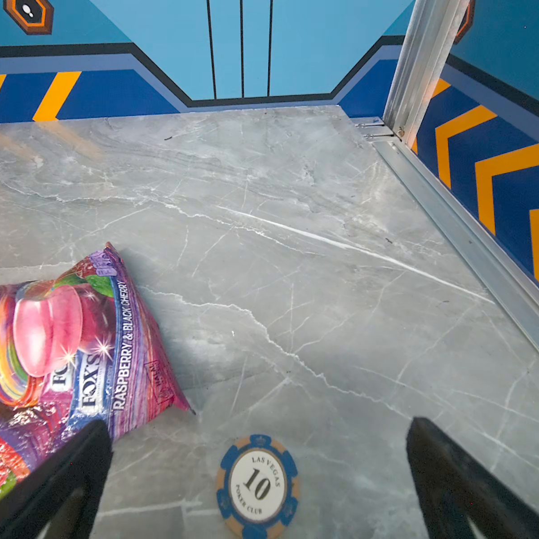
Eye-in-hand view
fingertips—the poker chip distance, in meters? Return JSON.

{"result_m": 0.073}

